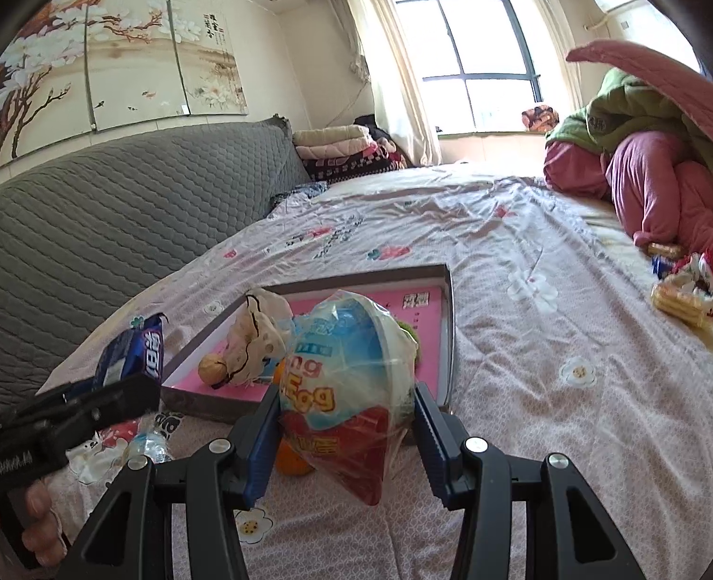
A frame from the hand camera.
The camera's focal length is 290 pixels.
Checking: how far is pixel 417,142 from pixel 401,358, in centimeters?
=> Around 268.5 centimeters
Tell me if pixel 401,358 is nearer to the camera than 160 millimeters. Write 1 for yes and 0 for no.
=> 1
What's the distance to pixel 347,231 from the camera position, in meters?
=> Around 0.658 meters
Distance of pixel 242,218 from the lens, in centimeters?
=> Around 122.2 centimeters
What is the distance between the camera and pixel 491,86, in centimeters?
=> Around 250.0 centimeters
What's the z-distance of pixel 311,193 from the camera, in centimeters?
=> Around 145.1 centimeters
